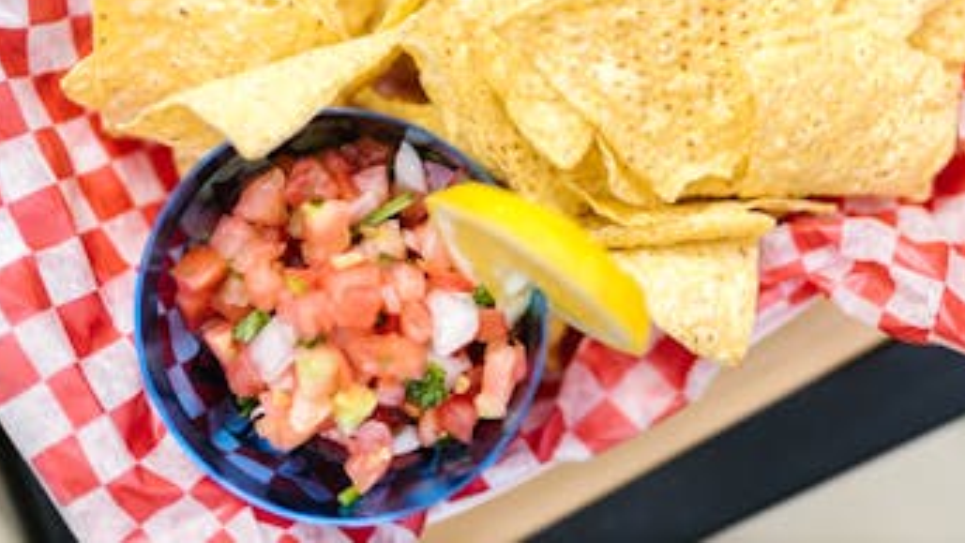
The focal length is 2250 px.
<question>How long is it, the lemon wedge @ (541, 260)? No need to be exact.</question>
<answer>5 cm</answer>
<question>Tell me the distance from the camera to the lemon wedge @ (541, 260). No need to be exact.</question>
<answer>44 cm</answer>
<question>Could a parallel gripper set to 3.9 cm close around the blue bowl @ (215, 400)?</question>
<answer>Nope</answer>
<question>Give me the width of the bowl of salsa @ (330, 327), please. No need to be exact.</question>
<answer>9 cm</answer>
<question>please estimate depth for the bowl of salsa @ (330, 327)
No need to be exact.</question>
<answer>47 cm</answer>
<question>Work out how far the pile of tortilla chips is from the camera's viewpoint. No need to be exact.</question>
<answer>48 cm</answer>
